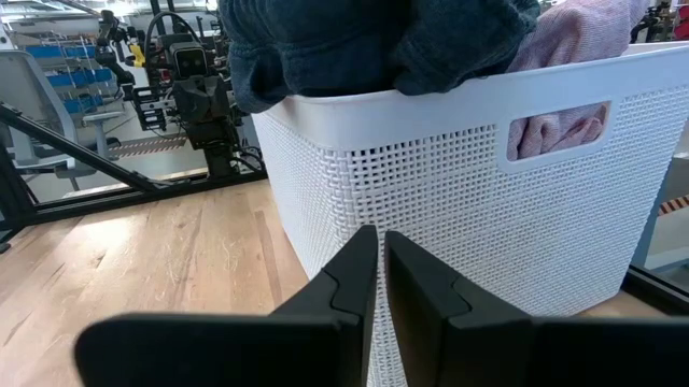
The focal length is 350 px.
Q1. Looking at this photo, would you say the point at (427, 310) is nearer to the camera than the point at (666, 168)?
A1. Yes

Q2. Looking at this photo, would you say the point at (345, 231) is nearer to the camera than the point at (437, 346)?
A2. No

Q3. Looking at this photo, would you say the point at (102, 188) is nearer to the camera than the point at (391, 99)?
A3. No

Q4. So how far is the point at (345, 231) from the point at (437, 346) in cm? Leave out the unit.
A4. 12.7

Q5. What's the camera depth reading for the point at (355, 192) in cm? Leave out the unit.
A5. 17.8

